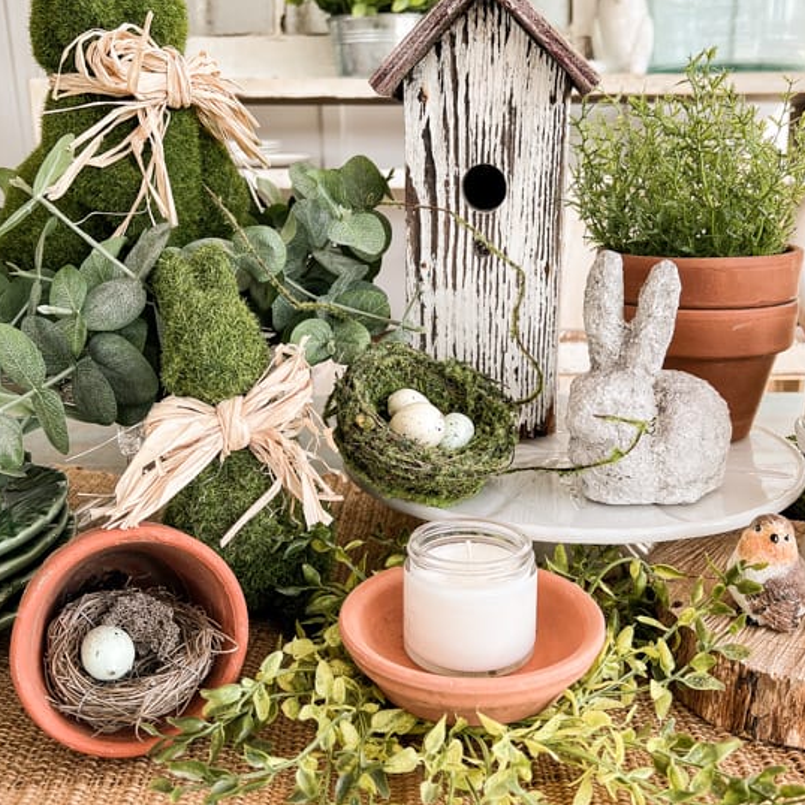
> longest dimension the terracotta saucer seen at column 472, row 695
I need it in metres.
0.122
> Find the true width of the terracotta pot seen at column 150, row 570. I need it in metres.
0.124
> Give your best guess for how wide the concrete bunny figurine seen at column 642, row 400 is. I need it in metres.
0.086
> Need the concrete bunny figurine seen at column 642, row 400's length. I need it in metres.
0.152
